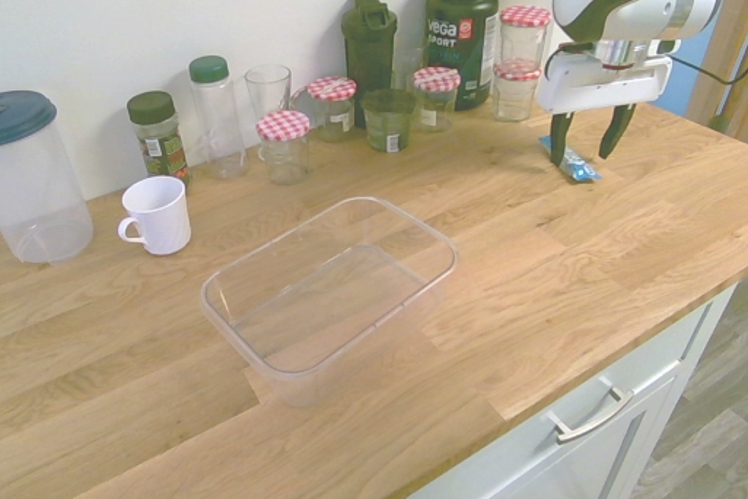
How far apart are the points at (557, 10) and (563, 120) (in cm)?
20.2
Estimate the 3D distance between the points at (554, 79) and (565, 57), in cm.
3.3
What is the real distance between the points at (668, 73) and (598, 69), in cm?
11.8
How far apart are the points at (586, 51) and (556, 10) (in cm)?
13.5
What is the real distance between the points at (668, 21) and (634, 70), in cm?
17.6
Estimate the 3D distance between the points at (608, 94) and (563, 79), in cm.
8.7
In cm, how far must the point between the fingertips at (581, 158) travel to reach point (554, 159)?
4.9
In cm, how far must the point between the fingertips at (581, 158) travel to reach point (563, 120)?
9.9
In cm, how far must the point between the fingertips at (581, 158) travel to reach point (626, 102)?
10.5
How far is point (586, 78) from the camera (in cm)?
79.4
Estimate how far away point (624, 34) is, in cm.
65.7
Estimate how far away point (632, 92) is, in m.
0.826
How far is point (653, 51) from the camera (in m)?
0.773
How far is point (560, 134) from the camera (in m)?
0.846
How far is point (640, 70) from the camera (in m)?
0.812
